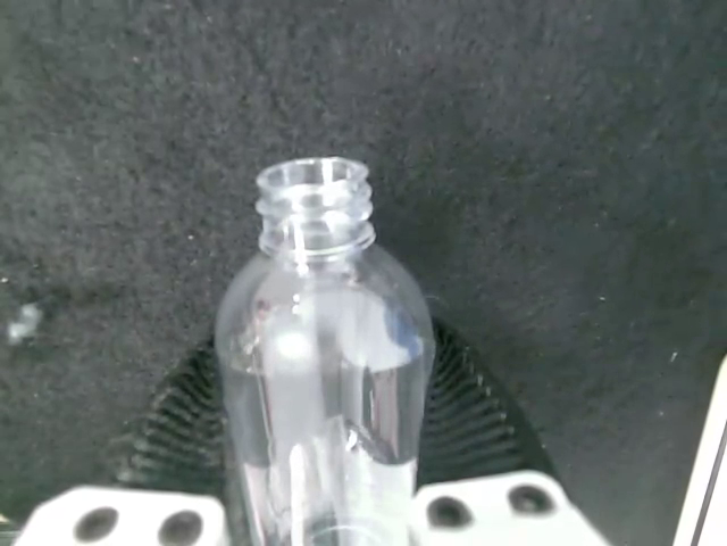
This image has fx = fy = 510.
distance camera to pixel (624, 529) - 7 inches
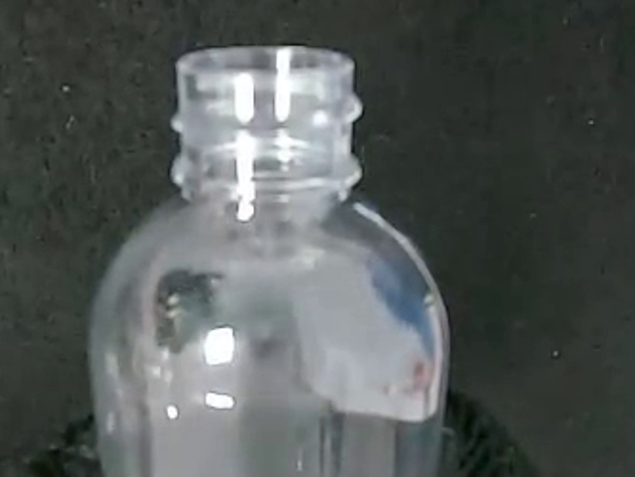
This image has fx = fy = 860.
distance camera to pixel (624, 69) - 7 inches
